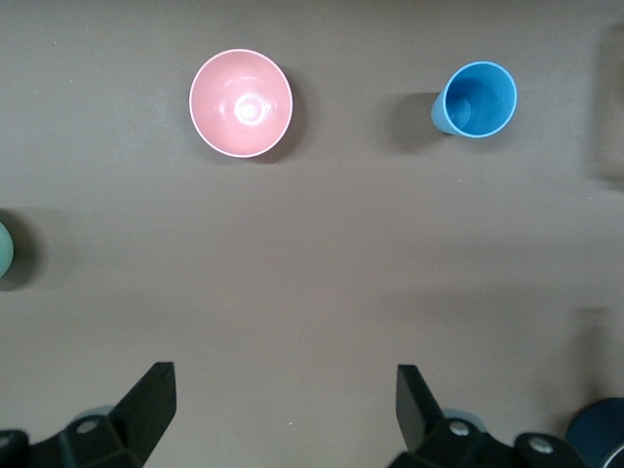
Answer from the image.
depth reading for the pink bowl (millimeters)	524
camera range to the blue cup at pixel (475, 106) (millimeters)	507
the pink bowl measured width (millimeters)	135
